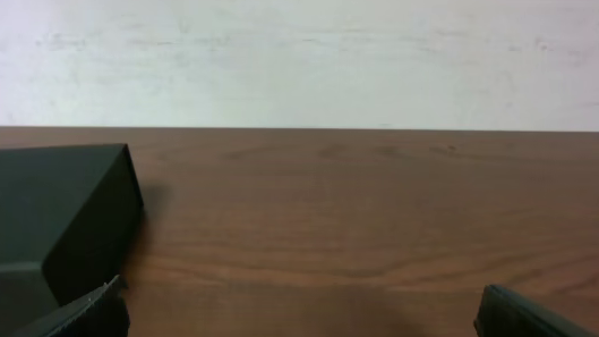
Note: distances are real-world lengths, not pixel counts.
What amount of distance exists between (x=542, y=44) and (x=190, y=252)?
22.05 inches

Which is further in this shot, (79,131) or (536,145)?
(79,131)

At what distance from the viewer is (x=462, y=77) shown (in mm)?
564

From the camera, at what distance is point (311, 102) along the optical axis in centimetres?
59.6

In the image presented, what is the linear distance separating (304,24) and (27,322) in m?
0.47

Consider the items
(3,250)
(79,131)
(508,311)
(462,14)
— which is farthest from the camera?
(79,131)

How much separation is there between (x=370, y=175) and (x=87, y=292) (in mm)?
341

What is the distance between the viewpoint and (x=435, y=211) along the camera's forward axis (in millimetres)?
412

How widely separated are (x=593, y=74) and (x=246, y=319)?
0.61 metres

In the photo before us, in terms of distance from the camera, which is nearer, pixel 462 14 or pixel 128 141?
pixel 462 14

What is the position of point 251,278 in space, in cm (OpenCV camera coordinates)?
(-4.3, 9.9, 32.7)

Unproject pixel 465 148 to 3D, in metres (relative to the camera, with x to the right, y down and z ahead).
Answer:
(0.249, -0.030, 0.550)

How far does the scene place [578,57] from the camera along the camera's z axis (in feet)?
1.78

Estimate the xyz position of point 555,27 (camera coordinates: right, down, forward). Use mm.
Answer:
(365, -200, 526)

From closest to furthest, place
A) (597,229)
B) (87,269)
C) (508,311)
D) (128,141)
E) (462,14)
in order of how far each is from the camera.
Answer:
1. (508,311)
2. (87,269)
3. (597,229)
4. (462,14)
5. (128,141)

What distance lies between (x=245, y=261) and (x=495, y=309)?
28.3 centimetres

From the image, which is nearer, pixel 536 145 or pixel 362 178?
pixel 362 178

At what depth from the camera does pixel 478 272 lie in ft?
1.08

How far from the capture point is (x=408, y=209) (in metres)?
0.42

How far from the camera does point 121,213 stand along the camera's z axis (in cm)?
36.2

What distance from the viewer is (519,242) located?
36.6 cm

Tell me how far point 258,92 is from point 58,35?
12.66 inches

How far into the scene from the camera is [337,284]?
320 millimetres
